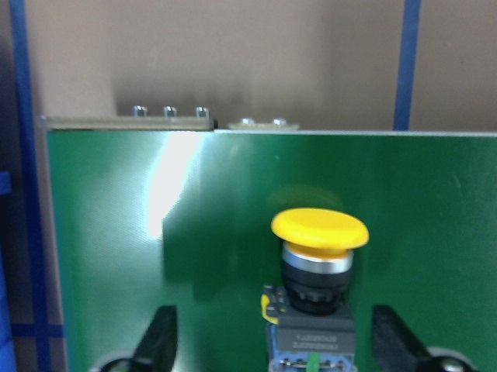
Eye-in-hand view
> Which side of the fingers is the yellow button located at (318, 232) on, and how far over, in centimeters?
Right: 1.7 centimeters
